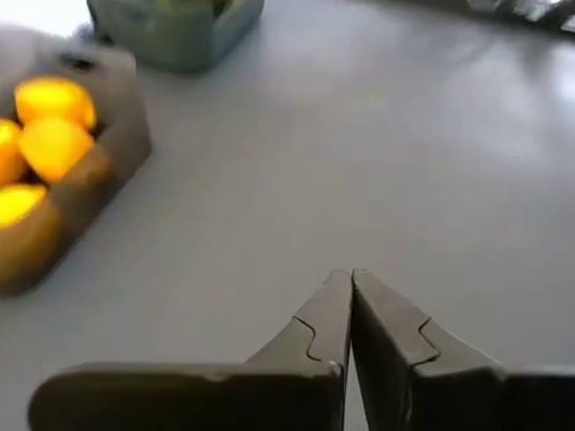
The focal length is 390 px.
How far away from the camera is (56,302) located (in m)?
0.28

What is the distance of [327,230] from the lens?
307 millimetres

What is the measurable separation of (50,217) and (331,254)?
198 millimetres

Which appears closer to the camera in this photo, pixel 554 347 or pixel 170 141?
pixel 554 347

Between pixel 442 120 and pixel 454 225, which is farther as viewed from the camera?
pixel 442 120

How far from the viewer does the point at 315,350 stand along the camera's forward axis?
64 mm

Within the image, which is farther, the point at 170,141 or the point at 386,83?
the point at 386,83

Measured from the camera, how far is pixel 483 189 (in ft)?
1.07

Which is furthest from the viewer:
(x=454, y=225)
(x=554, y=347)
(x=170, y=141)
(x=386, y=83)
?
(x=386, y=83)

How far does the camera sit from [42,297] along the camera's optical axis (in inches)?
11.21

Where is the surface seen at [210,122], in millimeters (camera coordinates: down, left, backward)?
(-89, 73, -381)

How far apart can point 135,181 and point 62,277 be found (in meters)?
0.10

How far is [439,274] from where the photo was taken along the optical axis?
0.28 metres

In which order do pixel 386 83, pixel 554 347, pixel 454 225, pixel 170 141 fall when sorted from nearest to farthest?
pixel 554 347
pixel 454 225
pixel 170 141
pixel 386 83

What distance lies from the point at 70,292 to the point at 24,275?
31 millimetres

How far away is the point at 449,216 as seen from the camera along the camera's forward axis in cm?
31.2

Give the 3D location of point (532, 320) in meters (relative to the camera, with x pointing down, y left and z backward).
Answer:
(0.075, -0.174, -0.261)

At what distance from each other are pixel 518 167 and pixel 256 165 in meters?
0.24

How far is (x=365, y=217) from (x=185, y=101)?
0.724 feet

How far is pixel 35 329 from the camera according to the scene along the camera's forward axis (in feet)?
0.89

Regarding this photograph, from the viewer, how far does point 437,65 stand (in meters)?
0.43

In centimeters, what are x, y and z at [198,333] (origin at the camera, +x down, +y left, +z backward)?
(8.0, 6.0, -26.6)

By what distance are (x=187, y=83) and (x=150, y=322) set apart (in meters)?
0.26
